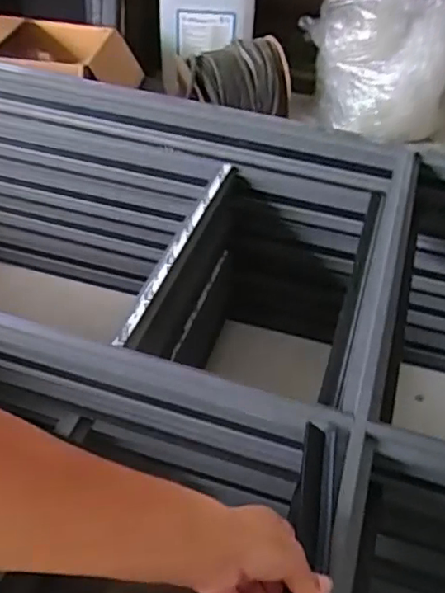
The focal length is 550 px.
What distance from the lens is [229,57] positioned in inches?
62.49

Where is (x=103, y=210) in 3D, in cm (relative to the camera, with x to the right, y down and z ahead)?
(-24.4, -17.4, 115.5)

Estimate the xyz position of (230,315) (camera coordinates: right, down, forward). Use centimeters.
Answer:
(1.7, 4.1, 116.9)

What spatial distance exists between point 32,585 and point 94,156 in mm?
805

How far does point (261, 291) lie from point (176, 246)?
1.111ft

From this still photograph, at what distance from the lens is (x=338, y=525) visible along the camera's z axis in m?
0.454

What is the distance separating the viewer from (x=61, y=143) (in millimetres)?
1120

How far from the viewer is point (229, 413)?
539 mm

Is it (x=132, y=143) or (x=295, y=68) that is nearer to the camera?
(x=132, y=143)

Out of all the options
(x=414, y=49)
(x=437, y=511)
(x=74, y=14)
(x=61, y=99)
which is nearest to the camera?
(x=437, y=511)

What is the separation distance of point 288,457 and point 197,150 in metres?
0.664

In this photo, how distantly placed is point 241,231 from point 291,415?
584 millimetres

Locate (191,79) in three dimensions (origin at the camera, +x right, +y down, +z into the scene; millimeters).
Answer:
(-85, -595, 1595)

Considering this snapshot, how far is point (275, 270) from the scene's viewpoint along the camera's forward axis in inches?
43.30

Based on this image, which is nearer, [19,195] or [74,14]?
[19,195]

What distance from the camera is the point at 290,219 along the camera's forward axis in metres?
1.026

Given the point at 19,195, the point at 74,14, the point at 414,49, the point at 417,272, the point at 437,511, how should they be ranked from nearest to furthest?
the point at 437,511, the point at 417,272, the point at 19,195, the point at 414,49, the point at 74,14

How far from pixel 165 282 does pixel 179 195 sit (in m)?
0.350

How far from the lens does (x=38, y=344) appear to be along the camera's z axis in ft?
1.943

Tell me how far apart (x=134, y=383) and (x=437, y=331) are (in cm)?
69.0

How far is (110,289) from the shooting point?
4.038 ft

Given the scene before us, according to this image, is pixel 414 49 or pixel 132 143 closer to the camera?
pixel 132 143

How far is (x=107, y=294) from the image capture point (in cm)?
123.3
